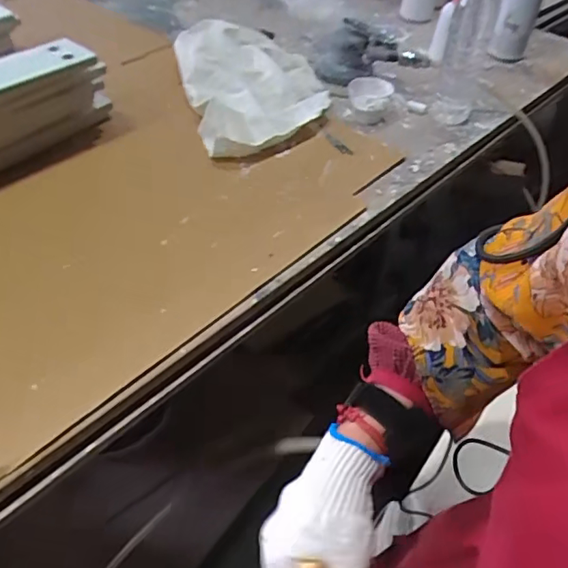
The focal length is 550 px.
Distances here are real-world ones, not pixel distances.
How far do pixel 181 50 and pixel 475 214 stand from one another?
859mm

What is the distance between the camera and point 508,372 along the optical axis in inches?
14.85

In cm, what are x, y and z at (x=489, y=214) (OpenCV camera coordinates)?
(53.5, -18.3, 142.8)

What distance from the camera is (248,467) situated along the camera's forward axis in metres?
0.85

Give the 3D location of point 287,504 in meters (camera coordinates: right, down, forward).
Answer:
(0.002, 0.156, 0.388)

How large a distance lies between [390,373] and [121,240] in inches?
14.28

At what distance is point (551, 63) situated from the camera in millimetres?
996

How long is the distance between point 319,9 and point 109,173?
691 mm

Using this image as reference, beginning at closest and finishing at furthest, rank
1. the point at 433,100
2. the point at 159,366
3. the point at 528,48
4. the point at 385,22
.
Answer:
1. the point at 159,366
2. the point at 433,100
3. the point at 528,48
4. the point at 385,22

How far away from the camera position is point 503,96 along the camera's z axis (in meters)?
0.94

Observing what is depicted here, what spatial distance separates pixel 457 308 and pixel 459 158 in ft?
1.56

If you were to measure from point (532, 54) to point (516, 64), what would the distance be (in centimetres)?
4.4

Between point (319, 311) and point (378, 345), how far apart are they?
0.87 m

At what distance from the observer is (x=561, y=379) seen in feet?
0.67

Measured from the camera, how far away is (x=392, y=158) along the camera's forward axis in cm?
80.2

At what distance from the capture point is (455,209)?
4.510 feet

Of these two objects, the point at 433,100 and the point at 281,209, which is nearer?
the point at 281,209

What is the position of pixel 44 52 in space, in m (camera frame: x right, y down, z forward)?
(-0.311, -0.301, 0.712)

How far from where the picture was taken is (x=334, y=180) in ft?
2.43

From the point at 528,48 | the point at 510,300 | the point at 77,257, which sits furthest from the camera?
the point at 528,48

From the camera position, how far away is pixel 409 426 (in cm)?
39.6

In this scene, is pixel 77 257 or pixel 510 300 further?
pixel 77 257

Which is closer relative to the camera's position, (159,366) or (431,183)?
(159,366)
